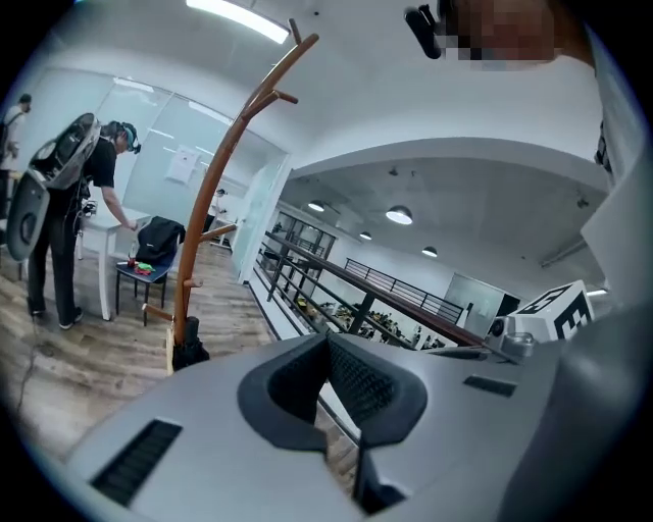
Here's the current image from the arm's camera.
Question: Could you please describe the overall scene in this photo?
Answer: This is a bright indoor space with wood-look flooring, frosted glass partitions and a railing overlooking another area. A person wearing headgear and a large backpack-like load leans over a white table on the left, near a chair with a dark bag on it. A brown wooden pole with short branches stands in front of them, and a grey gripper fills the foreground.

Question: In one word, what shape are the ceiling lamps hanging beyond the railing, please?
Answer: Round

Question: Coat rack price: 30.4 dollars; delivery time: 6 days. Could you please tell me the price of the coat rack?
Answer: 30.4 dollars

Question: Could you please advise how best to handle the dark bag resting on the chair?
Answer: Lift it gently by its top.

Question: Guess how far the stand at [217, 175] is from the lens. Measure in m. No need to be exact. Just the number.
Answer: 0.3

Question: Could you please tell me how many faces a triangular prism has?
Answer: A triangular prism has five faces.

